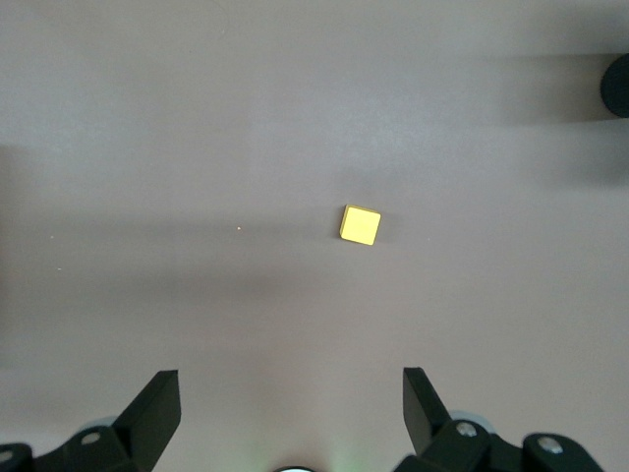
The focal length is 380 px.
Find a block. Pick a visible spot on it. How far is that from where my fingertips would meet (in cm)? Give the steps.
Where the fingertips would meet: pixel (291, 376), depth ≈ 16.4 cm
Block: pixel (360, 226), depth ≈ 58.1 cm
Ahead = object depth - fingertip depth = 58.1 - 16.4 = 41.7 cm
Right of the fingertips ≈ 7.7 cm
Down from the fingertips ≈ -7.6 cm
Total distance = √(ahead² + right² + down²) = √(41.7² + 7.7² + (-7.6)²) = 43.1 cm
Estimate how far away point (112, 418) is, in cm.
69.0
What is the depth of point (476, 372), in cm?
66.8
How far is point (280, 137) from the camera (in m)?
0.603
